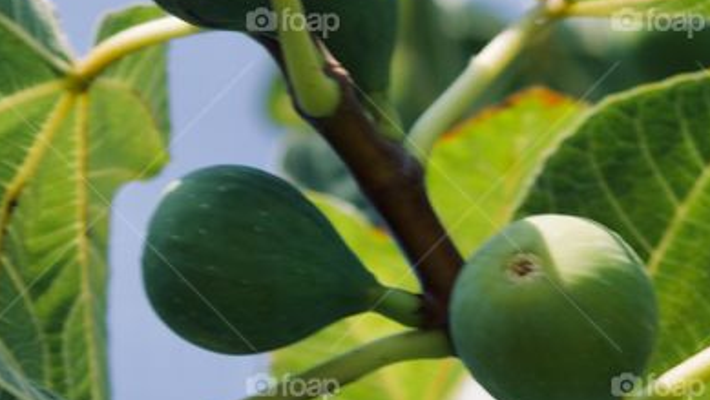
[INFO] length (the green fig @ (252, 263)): 5.2 cm
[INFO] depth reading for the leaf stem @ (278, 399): 50.3 cm
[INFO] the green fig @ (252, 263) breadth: 3.5 cm
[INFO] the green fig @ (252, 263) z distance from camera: 50.7 cm
